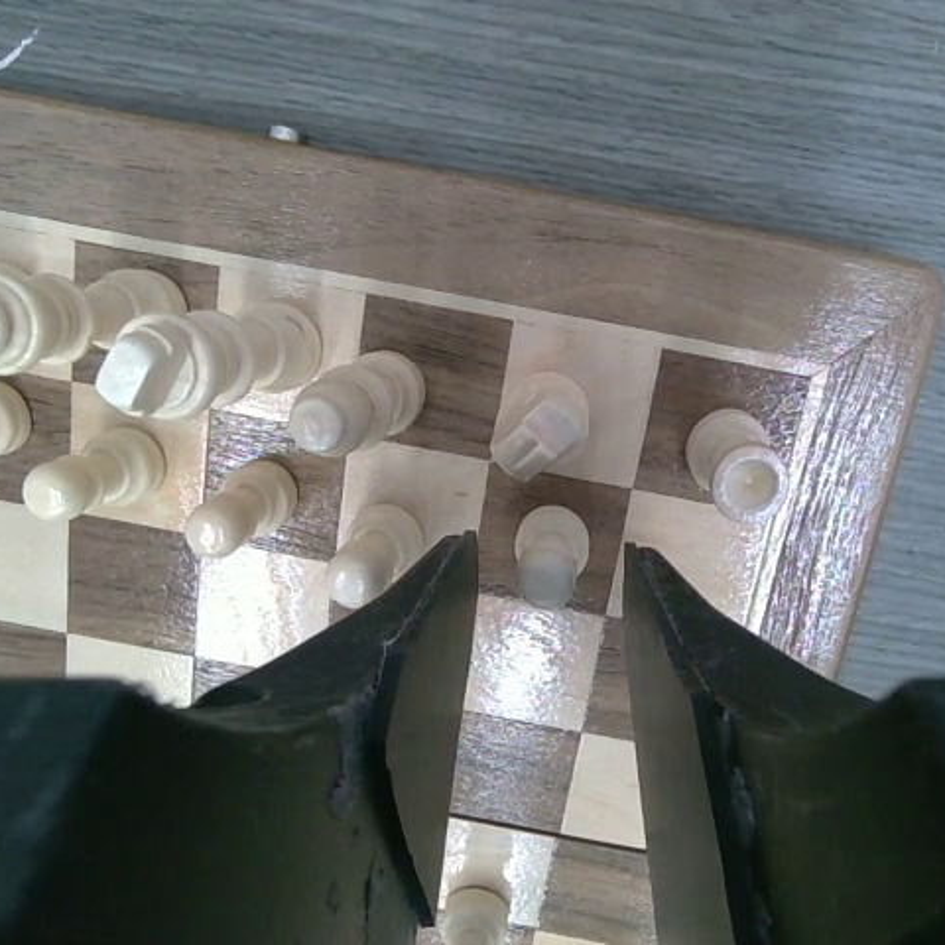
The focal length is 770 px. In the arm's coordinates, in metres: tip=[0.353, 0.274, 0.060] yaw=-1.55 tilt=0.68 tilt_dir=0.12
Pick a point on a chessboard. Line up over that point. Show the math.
Chessboard: pixel (678, 319)
Going straight down, the gripper lands at: (545, 564)
Error right in the image: about 0.025 m
Error up in the image: about 0.046 m
Image right, in the arm's axes = (cos(yaw), sin(yaw)) = (cos(-1.55), sin(-1.55)) = (0.021, -1.000)
Image up, in the arm's axes = (-sin(yaw), cos(yaw)) = (1.000, 0.021)
Move = error right * image right + error up * image up = 0.025 * (0.021, -1.000) + 0.046 * (1.000, 0.021) = (0.047, -0.024) m
Goal = tip + move = (0.353, 0.274) + (0.047, -0.024) = (0.400, 0.250) m
Length of the move = sqrt(0.047^2 + (-0.024)^2) = 0.053 m
Lined up to begin with (within 0.02 m)? 0.053 >= 0.02, so no
